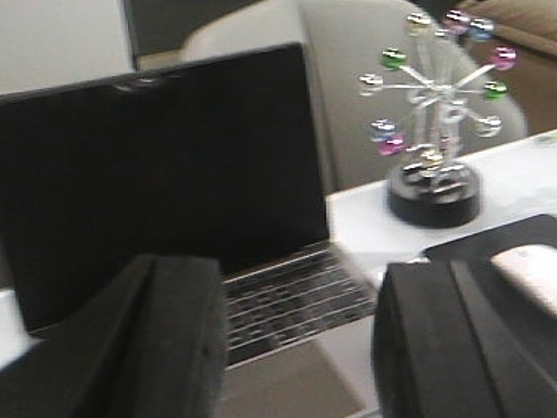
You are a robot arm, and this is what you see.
the point at (x=52, y=237) depth (from camera) - 62.5 cm
the point at (x=14, y=310) distance from viewpoint - 69.1 cm
the point at (x=191, y=238) distance from lens - 67.5 cm
distance from the point at (x=52, y=237) to the point at (x=422, y=142) - 39.6 cm
